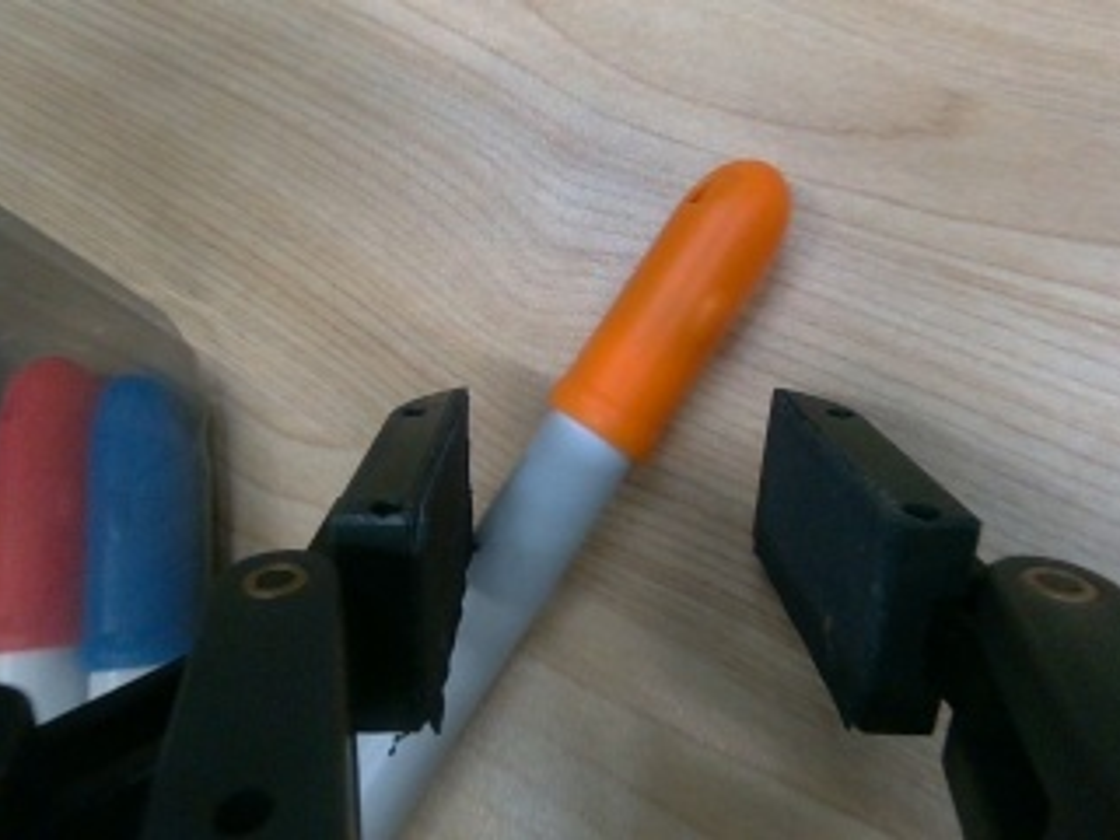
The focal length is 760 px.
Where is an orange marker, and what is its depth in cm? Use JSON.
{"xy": [621, 390], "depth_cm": 10.7}
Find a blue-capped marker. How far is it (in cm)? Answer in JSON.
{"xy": [148, 505], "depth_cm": 11.8}
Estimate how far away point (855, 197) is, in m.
0.120
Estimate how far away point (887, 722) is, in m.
0.073
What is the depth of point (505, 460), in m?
0.124
